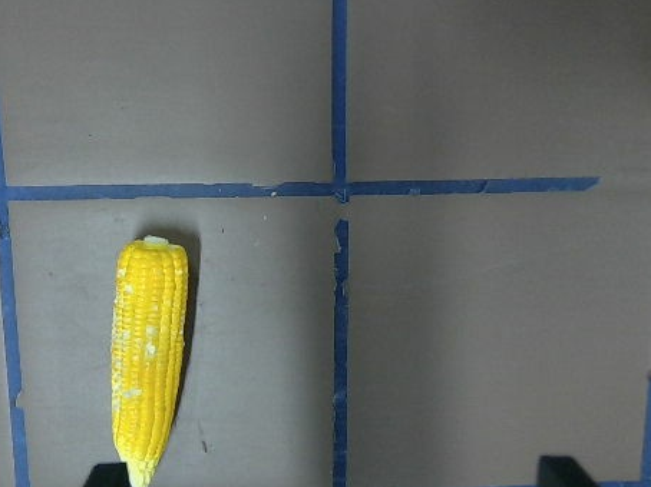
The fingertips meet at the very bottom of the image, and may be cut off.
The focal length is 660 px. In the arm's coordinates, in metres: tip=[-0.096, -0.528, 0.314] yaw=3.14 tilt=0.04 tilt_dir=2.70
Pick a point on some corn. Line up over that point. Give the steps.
Corn: at (149, 307)
Spot straight below the gripper: (280, 259)
Error right in the picture ~ -0.087 m
Error up in the picture ~ -0.021 m
Picture right, in the arm's axes = (cos(yaw), sin(yaw)) = (cos(3.14), sin(3.14)) = (-1.000, 0.002)
Picture up, in the arm's axes = (-sin(yaw), cos(yaw)) = (-0.002, -1.000)
Move = error right * picture right + error up * picture up = -0.087 * (-1.000, 0.002) + (-0.021) * (-0.002, -1.000) = (0.087, 0.021) m
Goal = tip + move = (-0.096, -0.528) + (0.087, 0.021) = (-0.009, -0.507) m
Length of the move = sqrt(0.087**2 + 0.021**2) = 0.089 m
Lined up already (within 0.02 m)? 0.089 >= 0.02, so no
